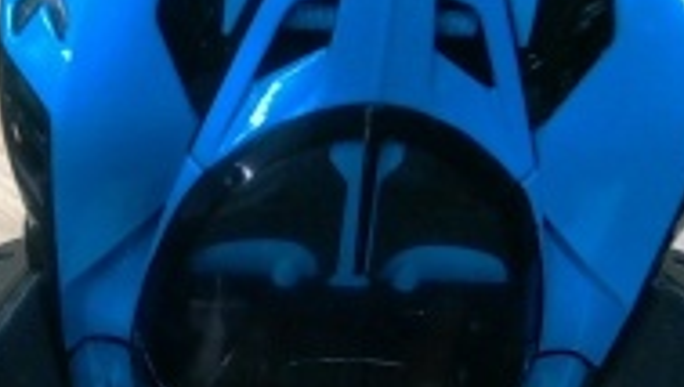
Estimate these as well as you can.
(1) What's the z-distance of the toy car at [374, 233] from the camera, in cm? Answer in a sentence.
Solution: Relative to the camera, the toy car at [374, 233] sits at a depth of 6.8 centimeters.
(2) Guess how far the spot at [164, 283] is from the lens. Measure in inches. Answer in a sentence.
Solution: Seen from the camera, the spot at [164, 283] lies at a depth of 2.7 inches.
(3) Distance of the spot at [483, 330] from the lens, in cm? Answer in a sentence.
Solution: Seen from the camera, the spot at [483, 330] lies at a depth of 7.1 centimeters.
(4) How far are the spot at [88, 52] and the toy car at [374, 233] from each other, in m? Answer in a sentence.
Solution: The segment joining the spot at [88, 52] and the toy car at [374, 233] has a length of 0.028 meters.
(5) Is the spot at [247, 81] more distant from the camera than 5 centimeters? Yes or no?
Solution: Yes.
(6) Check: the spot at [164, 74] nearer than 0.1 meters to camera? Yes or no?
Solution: Yes.
